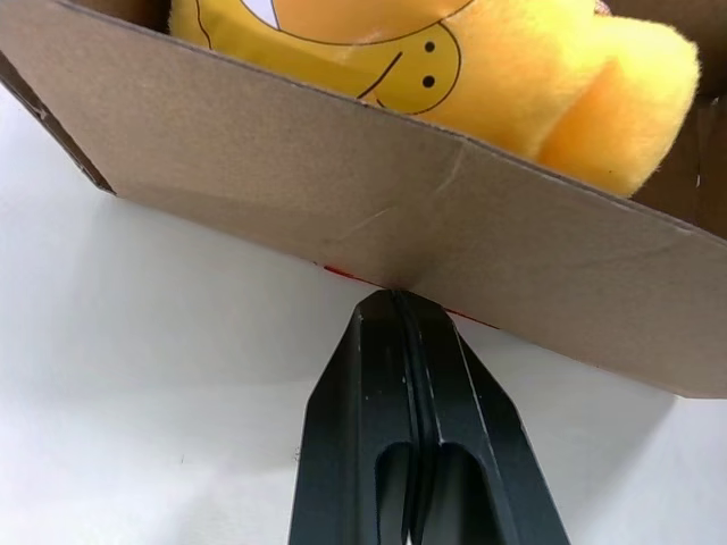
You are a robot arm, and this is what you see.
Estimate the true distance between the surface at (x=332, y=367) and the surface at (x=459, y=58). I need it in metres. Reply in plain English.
roughly 0.053 meters
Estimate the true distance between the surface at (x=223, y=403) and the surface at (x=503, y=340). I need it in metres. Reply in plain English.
roughly 0.065 meters
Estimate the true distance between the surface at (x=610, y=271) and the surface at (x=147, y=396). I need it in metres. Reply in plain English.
roughly 0.089 meters
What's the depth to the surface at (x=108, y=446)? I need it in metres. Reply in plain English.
I'd say 0.090 meters.
